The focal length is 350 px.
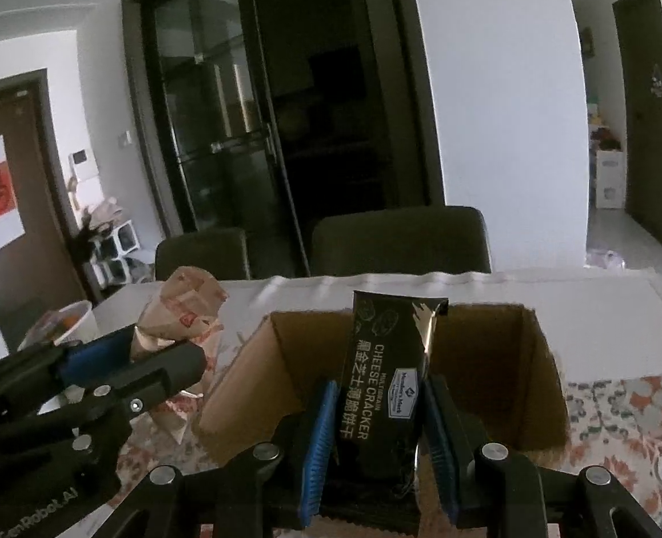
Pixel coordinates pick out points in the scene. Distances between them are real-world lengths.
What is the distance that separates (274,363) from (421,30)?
126.1 centimetres

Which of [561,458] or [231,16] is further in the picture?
[231,16]

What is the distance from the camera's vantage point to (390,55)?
126.2 centimetres

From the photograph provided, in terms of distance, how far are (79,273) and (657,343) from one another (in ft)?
8.76

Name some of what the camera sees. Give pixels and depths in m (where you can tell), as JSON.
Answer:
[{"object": "white bowl", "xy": [68, 322]}, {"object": "black Cheese Cracker packet", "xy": [383, 382], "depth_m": 0.115}]

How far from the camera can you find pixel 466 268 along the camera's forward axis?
0.64m

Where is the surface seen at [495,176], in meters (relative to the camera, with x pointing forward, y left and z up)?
(1.200, -0.611, 0.359)

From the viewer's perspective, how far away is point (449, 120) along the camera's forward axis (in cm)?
117.0

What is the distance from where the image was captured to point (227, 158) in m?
1.71

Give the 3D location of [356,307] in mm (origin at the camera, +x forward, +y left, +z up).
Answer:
(138, -10, -15)

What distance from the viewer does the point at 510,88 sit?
1034 mm

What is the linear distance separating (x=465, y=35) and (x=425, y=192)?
2.252ft

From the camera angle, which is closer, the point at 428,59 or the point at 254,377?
the point at 254,377

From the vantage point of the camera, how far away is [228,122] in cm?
161.7

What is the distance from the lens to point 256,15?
132.1 cm

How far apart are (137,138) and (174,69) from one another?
1.413 ft

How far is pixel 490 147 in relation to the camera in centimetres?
115.7

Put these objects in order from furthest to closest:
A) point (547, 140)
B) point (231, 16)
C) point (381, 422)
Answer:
point (231, 16), point (547, 140), point (381, 422)
